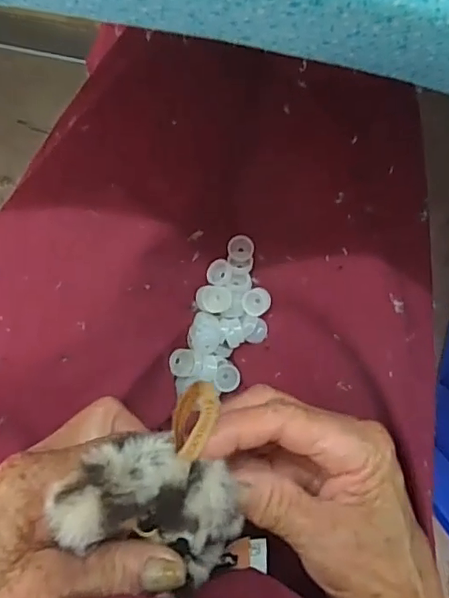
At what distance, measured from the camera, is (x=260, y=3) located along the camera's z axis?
0.156 meters

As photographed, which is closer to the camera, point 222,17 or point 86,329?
point 222,17

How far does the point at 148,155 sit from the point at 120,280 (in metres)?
0.071

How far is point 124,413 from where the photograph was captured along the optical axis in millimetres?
261

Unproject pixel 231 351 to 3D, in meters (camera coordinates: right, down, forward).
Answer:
(0.005, 0.033, 0.351)

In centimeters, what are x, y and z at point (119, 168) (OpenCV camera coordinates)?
(-5.8, -7.2, 29.1)

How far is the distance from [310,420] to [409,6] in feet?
0.546

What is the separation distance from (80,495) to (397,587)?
5.35 inches

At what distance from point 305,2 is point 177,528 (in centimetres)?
20.1

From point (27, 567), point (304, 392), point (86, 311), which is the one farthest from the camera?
point (304, 392)

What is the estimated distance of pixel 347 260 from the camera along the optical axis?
12.29 inches

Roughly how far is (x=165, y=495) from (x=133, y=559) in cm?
2.8

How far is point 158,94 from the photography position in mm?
291

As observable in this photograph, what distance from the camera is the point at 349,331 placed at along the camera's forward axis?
313mm

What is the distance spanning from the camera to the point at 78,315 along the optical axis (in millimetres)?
289

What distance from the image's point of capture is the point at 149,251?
29.5cm

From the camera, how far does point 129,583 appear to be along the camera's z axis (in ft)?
0.717

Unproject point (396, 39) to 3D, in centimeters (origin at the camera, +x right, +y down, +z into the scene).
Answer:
(5.5, -8.3, 16.2)

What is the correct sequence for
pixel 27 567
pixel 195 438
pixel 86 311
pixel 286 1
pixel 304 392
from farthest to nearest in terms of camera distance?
1. pixel 304 392
2. pixel 86 311
3. pixel 195 438
4. pixel 27 567
5. pixel 286 1

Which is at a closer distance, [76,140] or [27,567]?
[27,567]

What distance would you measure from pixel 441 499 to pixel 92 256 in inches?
32.87

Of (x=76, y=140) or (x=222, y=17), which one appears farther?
(x=76, y=140)

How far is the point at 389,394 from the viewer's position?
30.9 cm
